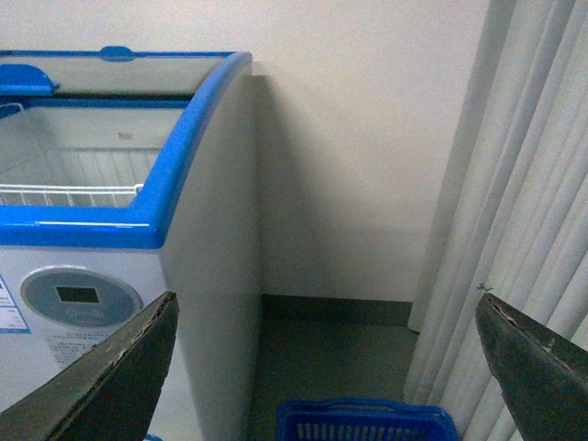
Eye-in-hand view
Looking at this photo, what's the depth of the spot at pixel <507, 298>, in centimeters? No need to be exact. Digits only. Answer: 55
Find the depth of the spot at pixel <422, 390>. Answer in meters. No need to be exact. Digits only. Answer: 0.91
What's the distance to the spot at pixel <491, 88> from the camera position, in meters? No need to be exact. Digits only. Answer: 0.60
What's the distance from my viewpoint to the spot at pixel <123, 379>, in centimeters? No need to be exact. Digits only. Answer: 7
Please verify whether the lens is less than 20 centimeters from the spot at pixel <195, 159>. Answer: no
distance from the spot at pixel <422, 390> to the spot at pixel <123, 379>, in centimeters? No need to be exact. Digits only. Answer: 98
